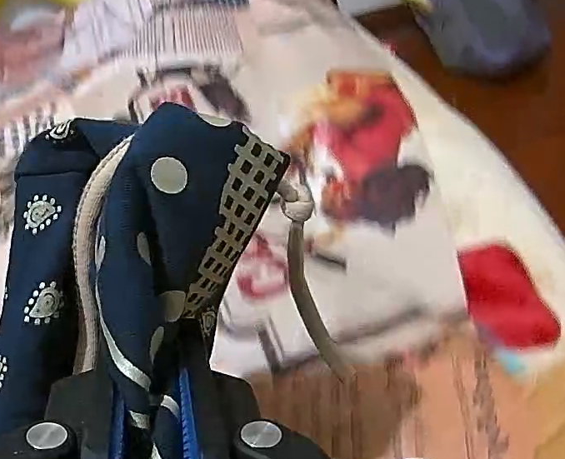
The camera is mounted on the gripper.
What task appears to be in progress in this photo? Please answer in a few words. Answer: Picking up or handling fabric
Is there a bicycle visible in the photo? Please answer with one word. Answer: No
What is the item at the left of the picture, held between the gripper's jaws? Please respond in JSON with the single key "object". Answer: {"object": "navy patterned fabric item with a drawstring"}
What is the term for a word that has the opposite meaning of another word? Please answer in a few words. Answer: An antonym
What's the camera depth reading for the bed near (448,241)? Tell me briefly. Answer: It's 36.5 cm away.
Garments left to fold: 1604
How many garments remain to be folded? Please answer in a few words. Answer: 1604 garments
